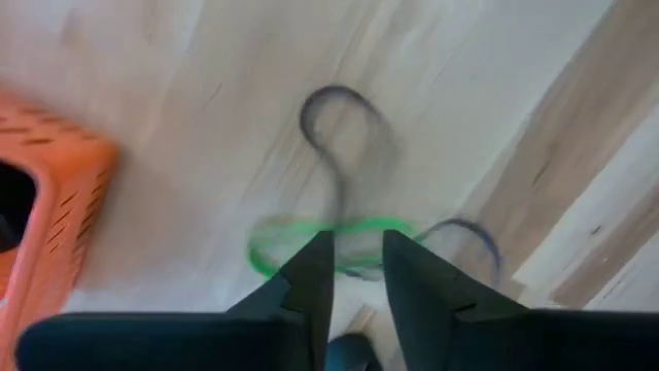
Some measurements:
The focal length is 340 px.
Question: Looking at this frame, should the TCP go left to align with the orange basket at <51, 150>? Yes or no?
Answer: yes

